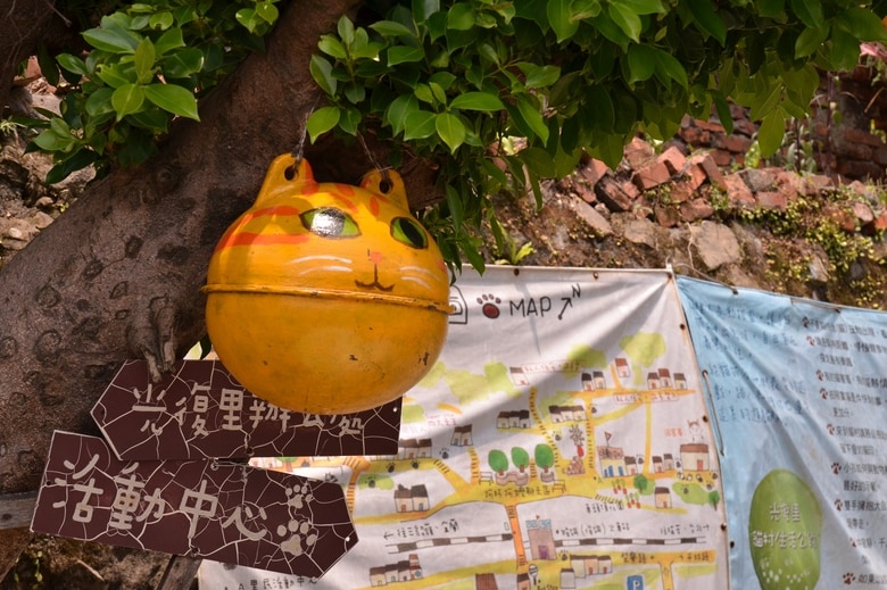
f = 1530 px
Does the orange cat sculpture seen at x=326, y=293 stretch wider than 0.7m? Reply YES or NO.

NO

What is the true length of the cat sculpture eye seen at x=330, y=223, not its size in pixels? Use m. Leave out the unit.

0.07

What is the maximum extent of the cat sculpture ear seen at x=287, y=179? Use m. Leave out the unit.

0.08

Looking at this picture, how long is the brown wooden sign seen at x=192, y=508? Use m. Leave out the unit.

0.43

